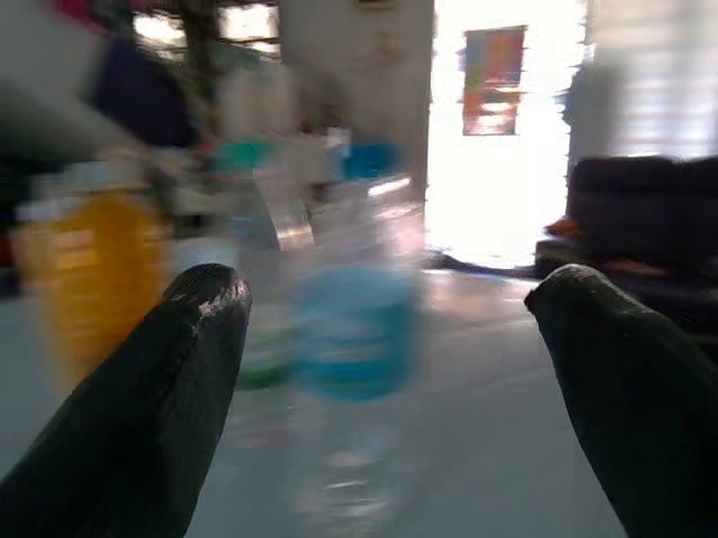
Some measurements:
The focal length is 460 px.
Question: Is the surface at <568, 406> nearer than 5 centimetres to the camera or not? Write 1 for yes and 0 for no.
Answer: 0

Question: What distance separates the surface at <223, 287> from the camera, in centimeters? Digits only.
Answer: 8.7

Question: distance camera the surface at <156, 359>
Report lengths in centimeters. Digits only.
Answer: 6.4

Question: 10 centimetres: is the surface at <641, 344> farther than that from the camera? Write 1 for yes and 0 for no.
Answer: 0

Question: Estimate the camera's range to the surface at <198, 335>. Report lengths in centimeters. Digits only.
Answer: 7.0

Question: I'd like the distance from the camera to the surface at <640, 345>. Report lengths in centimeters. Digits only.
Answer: 6.8

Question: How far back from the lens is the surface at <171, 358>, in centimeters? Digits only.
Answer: 6.4

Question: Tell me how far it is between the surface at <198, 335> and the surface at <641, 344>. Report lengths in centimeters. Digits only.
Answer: 6.7

